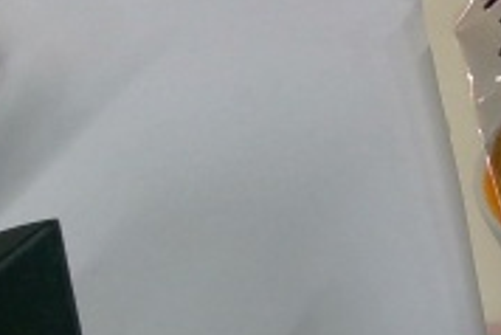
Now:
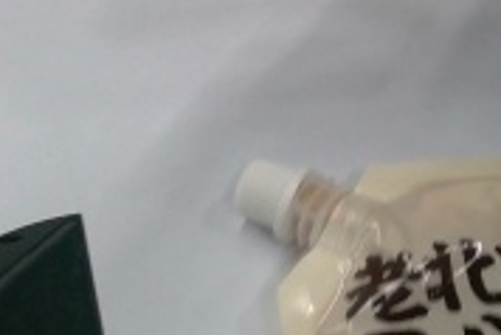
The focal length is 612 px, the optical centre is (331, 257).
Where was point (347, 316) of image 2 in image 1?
[484, 8]
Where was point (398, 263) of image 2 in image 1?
out of view
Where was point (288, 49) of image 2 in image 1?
out of view
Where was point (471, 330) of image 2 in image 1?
out of view
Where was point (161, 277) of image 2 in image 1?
[316, 14]
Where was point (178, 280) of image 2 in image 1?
[330, 15]
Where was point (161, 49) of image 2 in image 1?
out of view
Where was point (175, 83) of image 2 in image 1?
out of view
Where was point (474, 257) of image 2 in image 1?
out of view
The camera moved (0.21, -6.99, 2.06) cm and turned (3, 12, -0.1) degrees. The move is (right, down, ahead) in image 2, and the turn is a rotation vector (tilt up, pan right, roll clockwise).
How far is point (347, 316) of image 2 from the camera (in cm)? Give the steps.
Match in image 1: (484, 8)
Lens distortion: small
With the camera's turn undone = (484, 8) rotated by (-3, -12, 0.1) degrees = (351, 51)
Parallax in y = 51 - 316 = -265 px
Pixels from centre = 51 - 257 = -206 px
Depth = (focal length * move down - pixels from centre * move ahead) / parallax = (612 * (-6.99) - (-206) * 2.06) / (-265) = (-4277.88 - (-424.36)) / (-265) = -3853.52 / (-265) = 14.5 cm
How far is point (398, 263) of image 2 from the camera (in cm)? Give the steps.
Match in image 1: out of view, so can't triangulate
Estimated depth ~ 15.1 cm
